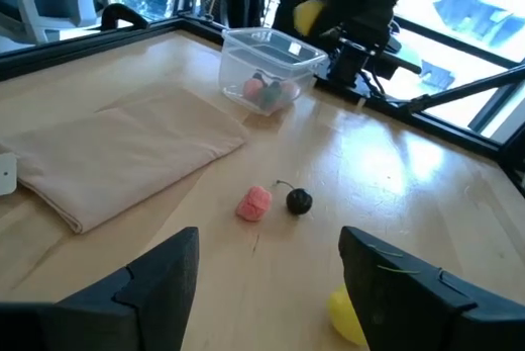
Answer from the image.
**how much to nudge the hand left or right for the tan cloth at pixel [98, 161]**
12.4 centimetres left or so.

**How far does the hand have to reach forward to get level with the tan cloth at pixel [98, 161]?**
About 16.8 centimetres, forward only.

